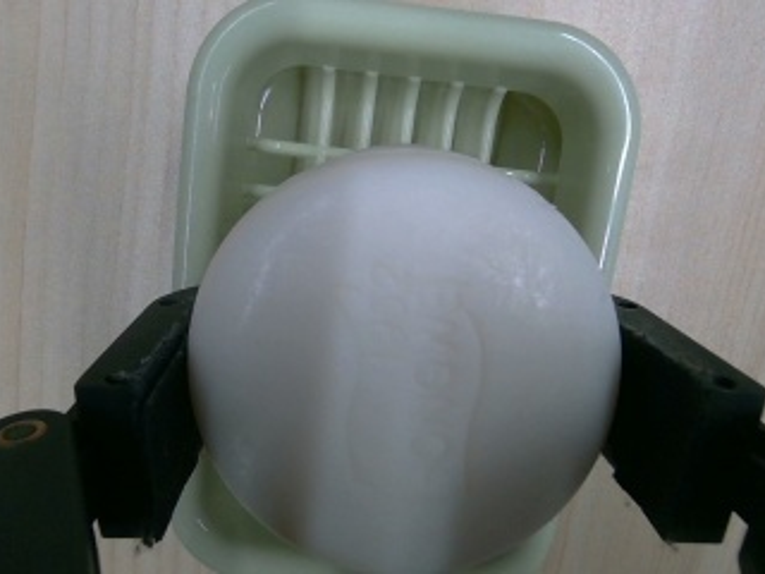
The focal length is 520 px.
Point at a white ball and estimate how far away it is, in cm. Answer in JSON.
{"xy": [405, 328], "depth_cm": 6.8}
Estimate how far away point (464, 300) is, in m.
0.067
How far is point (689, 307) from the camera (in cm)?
13.4
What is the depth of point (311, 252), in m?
0.068
